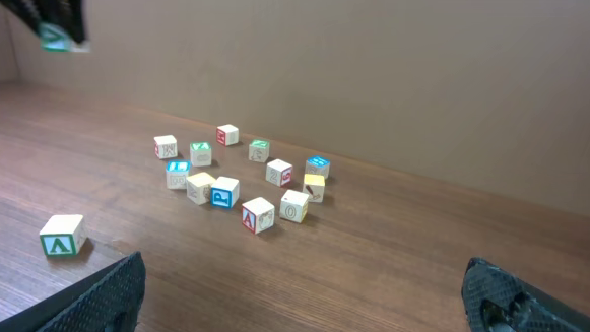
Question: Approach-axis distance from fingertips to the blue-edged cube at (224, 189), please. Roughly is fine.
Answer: 30 centimeters

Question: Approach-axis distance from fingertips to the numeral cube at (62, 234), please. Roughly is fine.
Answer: 19 centimeters

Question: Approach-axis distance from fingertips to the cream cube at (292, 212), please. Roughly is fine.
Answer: 28 centimeters

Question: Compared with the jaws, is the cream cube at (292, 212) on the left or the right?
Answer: left

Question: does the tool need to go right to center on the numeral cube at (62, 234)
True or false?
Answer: false

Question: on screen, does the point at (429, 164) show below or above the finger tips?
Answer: above

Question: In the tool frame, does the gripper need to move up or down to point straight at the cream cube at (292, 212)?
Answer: down

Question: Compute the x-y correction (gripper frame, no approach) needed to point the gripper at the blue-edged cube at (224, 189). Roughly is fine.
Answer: left 11 centimeters, down 15 centimeters

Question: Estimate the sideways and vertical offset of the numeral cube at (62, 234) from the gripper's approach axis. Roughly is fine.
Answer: left 24 centimeters, down 14 centimeters

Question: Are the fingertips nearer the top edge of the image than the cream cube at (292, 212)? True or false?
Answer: false

